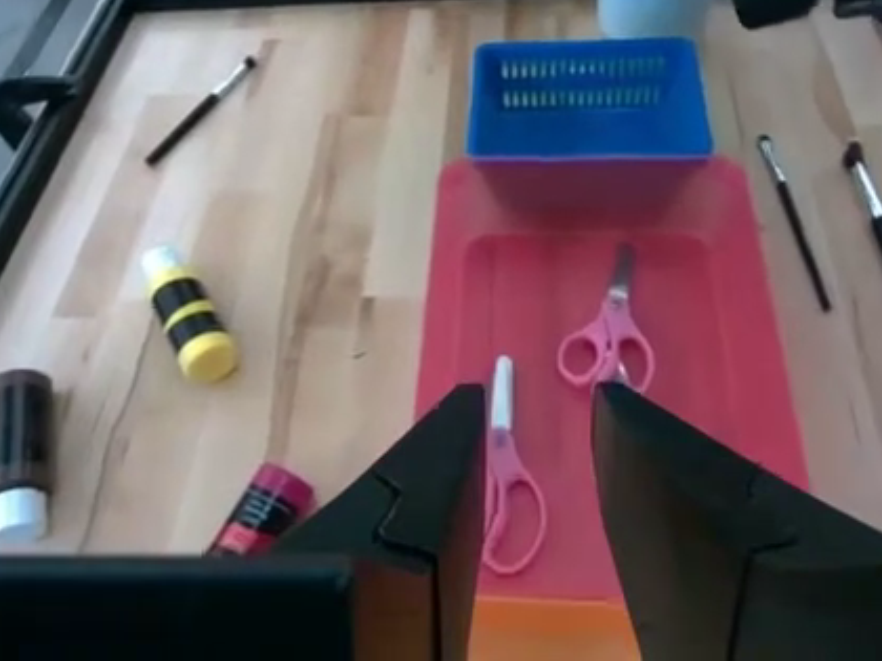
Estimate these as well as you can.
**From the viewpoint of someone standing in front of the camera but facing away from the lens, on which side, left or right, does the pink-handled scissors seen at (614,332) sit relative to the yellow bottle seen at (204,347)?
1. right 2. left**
1.

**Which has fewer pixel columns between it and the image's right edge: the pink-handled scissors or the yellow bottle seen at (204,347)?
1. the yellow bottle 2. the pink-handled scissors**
2.

